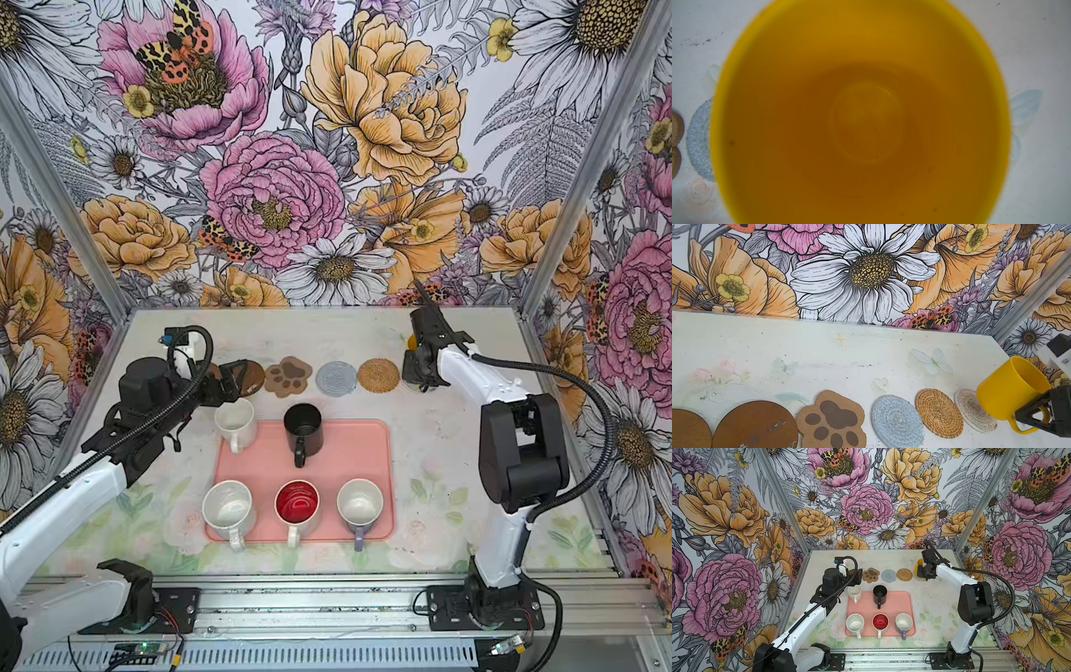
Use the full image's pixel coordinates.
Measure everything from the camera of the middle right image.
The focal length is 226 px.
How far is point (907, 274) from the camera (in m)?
0.540
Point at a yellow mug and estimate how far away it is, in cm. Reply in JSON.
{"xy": [1008, 389], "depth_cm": 39.9}
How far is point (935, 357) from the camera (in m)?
0.598
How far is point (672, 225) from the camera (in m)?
0.354
